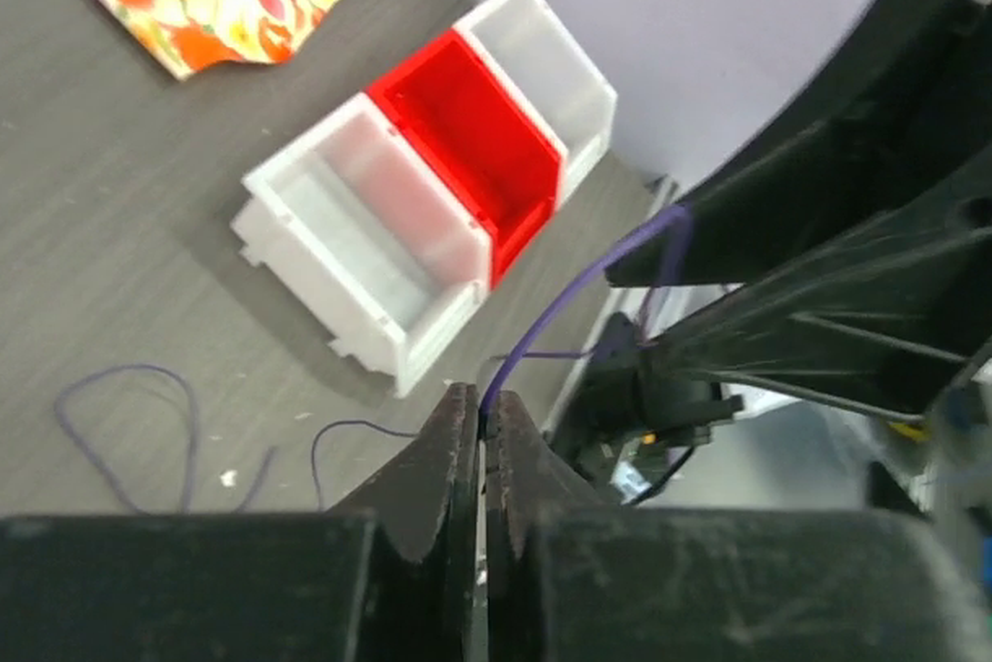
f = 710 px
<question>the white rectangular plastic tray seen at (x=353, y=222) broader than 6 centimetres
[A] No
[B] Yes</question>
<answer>[B] Yes</answer>
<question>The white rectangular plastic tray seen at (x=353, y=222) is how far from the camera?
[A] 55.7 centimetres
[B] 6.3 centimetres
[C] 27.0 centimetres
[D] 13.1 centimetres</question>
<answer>[A] 55.7 centimetres</answer>
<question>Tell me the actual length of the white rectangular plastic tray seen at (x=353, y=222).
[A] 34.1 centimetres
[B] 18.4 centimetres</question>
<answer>[B] 18.4 centimetres</answer>
